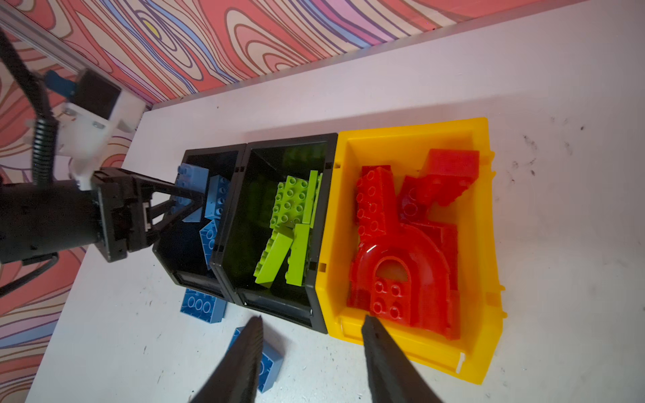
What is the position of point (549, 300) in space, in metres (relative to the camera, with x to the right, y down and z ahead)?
(0.194, 0.076, 0.182)

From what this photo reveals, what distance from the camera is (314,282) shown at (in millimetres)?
188

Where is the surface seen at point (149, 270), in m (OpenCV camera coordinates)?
(-0.294, 0.120, 0.415)

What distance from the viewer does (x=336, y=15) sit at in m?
0.344

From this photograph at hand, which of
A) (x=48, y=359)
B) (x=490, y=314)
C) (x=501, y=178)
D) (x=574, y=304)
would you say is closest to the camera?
(x=490, y=314)

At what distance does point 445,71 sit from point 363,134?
0.169 meters

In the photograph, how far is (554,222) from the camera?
19.5cm

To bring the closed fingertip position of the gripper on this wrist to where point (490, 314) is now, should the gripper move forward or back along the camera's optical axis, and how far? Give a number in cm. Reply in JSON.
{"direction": "forward", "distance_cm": 4.2}

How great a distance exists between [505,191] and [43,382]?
84.3 cm

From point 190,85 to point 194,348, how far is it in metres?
0.534

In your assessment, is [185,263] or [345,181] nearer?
[345,181]

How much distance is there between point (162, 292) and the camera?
1.252 feet

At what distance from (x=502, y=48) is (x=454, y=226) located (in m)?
0.227

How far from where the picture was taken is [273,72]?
0.463 metres

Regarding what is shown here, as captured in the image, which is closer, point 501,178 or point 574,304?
point 574,304

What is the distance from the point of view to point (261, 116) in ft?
1.351

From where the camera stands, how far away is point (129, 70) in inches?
21.89

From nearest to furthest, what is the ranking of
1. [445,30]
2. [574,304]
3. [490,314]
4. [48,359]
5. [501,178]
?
[490,314], [574,304], [501,178], [445,30], [48,359]

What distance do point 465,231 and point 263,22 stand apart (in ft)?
1.361

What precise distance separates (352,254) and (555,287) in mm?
165

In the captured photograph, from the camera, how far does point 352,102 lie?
33.1 cm

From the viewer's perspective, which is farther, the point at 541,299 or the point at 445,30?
the point at 445,30

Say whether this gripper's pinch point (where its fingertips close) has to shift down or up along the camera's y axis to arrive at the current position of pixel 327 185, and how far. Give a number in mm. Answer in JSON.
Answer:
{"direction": "up", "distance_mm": 63}

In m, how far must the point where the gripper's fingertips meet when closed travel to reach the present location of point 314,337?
0.182

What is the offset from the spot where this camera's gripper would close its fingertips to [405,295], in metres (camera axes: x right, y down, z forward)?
(0.079, 0.022, 0.090)

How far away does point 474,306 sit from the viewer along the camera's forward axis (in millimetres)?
146

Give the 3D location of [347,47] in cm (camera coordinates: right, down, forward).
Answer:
(6.4, -24.4, 38.4)
